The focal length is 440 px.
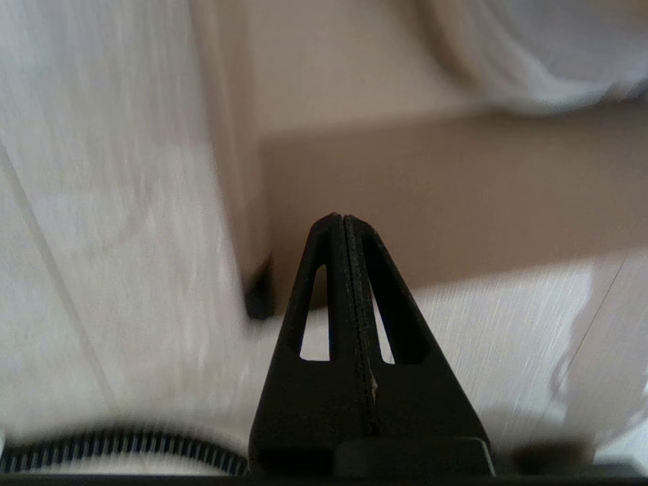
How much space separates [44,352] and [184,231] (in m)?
0.118

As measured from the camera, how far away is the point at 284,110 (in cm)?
20.1

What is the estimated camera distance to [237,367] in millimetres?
327

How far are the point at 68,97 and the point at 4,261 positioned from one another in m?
0.097

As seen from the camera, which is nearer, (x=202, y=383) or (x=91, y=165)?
(x=91, y=165)

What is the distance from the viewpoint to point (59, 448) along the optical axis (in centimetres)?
28.9

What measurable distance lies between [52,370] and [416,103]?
268 millimetres

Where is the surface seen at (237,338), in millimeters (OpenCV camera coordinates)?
(-62, 69, 312)

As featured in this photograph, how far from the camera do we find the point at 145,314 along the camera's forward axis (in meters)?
0.274

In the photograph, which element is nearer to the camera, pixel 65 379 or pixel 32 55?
pixel 32 55

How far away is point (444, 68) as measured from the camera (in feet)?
0.687

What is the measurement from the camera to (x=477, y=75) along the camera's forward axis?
20.6 cm

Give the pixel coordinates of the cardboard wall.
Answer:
(478, 196)

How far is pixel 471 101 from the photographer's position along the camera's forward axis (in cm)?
22.1

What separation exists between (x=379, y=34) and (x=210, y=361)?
0.238 meters

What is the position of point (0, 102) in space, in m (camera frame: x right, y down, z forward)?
(-0.143, -0.062, 0.187)

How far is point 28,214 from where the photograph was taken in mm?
216
